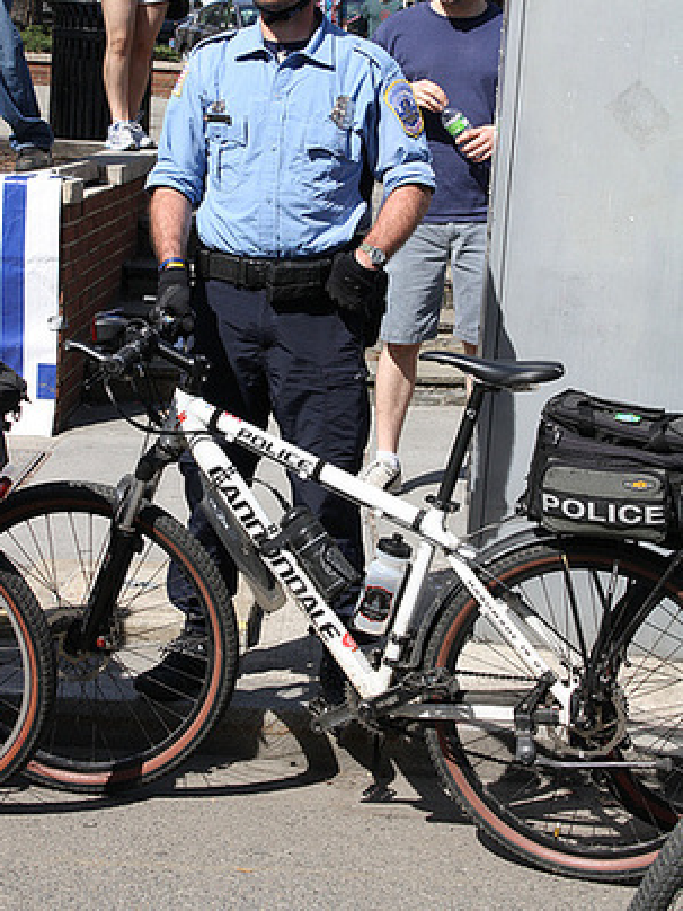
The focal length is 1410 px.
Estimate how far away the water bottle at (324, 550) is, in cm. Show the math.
Edges: (290, 509), (357, 593)
Actual size ~ 27.5 cm
Apparent size = sqrt((357 - 290)**2 + (593 - 509)**2) = 107 px
Depth = focal length * actual size / apparent size = 1410 * 27.5 / 107 = 362.4 cm
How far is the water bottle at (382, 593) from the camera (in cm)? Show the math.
Edges: (400, 534), (364, 635)
Actual size ~ 27.1 cm
Apparent size = sqrt((400 - 364)**2 + (635 - 534)**2) = 107 px
Depth = focal length * actual size / apparent size = 1410 * 27.1 / 107 = 357.1 cm
